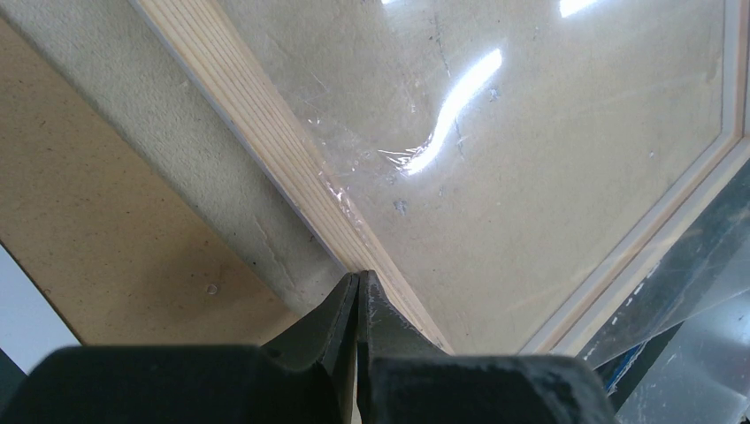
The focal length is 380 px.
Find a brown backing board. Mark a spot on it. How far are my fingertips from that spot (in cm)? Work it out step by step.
Where the fingertips would meet: at (360, 280), depth ≈ 14.8 cm
Brown backing board: at (123, 258), depth ≈ 12.0 cm
Ahead = object depth − fingertip depth = 12.0 − 14.8 = -2.8 cm
Right of the fingertips ≈ -7.4 cm
Down from the fingertips ≈ -1.1 cm
Total distance = √(ahead² + right² + down²) = √((-2.8)² + (-7.4)² + (-1.1)²) = 8.0 cm
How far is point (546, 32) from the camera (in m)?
0.185
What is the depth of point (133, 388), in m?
0.031
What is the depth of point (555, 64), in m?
0.195
